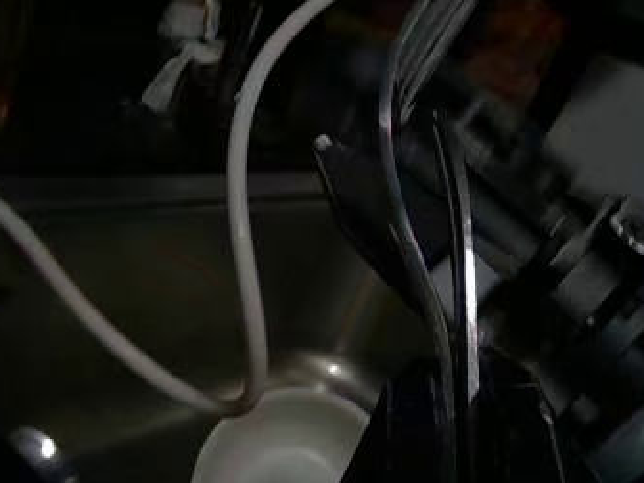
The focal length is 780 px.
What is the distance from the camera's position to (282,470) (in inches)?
22.36

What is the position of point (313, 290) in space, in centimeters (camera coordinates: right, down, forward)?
(-0.6, 4.2, 67.6)

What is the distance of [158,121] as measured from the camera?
572mm

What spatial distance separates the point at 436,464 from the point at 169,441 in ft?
1.78

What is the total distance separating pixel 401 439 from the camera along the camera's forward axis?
8.4 cm

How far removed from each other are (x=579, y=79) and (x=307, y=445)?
0.54 metres

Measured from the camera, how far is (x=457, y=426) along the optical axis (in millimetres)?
89

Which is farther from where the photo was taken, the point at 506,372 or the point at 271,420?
the point at 271,420

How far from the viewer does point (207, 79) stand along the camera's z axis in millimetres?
543

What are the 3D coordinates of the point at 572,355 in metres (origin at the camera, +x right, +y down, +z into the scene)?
(0.051, 0.023, 0.154)

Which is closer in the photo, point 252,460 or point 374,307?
point 252,460

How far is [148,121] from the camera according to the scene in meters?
0.57

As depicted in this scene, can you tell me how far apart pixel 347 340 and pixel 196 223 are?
0.707ft

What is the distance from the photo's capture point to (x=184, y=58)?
1.745 feet

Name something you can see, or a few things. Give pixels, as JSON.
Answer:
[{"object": "fork", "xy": [434, 52]}]

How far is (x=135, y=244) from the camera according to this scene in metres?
0.52

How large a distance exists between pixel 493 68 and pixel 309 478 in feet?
1.38

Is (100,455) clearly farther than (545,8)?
No
